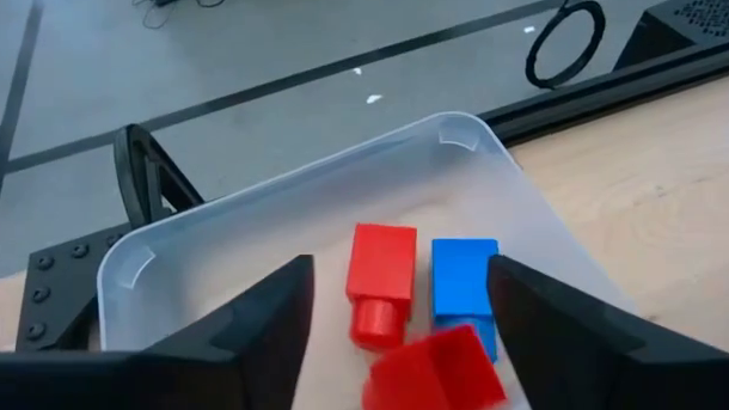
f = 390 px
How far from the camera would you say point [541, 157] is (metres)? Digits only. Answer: 0.25
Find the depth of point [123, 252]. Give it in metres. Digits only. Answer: 0.17
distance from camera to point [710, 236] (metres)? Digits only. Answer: 0.21
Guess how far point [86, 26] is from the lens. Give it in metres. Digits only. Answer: 1.97
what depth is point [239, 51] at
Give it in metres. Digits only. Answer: 1.73
